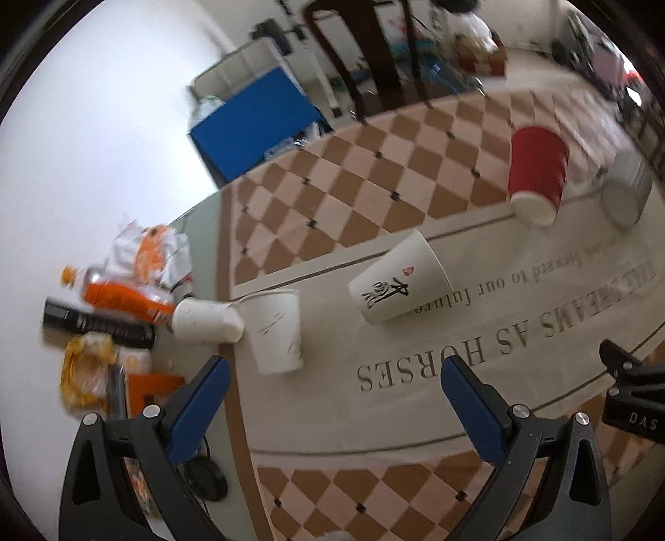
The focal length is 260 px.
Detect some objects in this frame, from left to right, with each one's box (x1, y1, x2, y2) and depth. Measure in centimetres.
- white orange plastic bag: [106, 221, 192, 292], 44.4 cm
- orange box: [126, 373, 185, 418], 28.0 cm
- white paper cup: [170, 298, 245, 344], 30.8 cm
- white paper cup: [237, 289, 303, 375], 26.7 cm
- white paper cup: [348, 230, 452, 325], 22.3 cm

